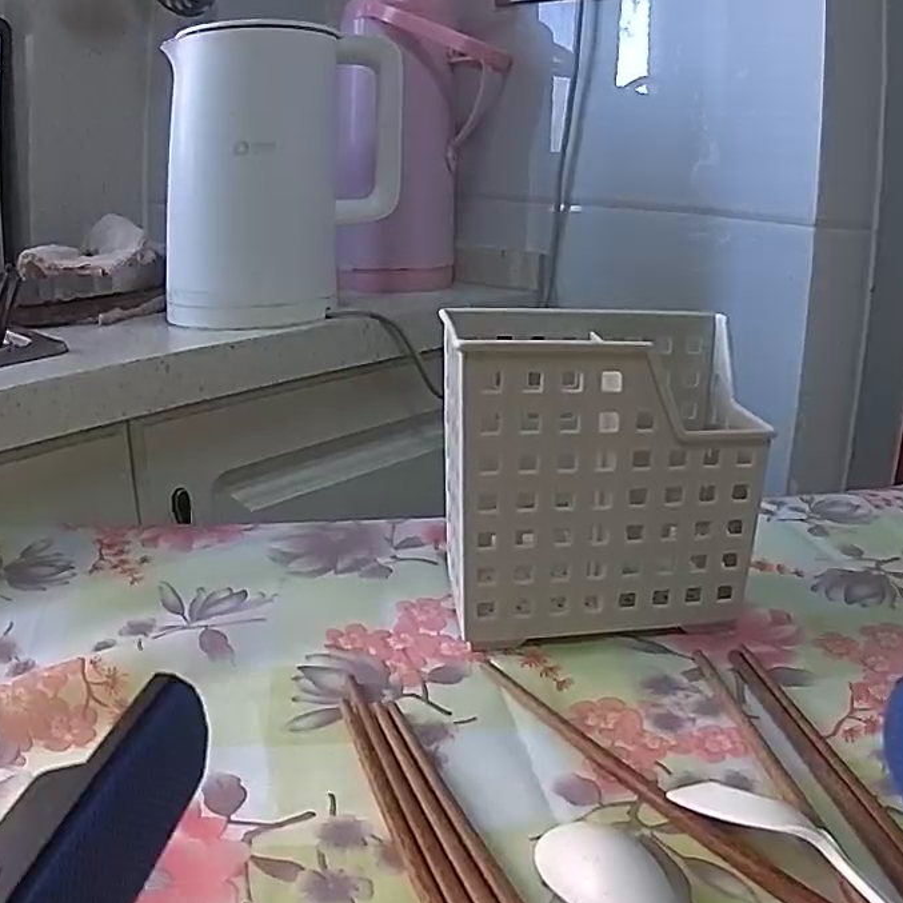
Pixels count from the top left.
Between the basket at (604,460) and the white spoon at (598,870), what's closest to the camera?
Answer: The white spoon
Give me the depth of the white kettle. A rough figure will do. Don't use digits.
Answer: Fifty-eight centimetres
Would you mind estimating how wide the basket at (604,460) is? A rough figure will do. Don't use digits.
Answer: Fifteen centimetres
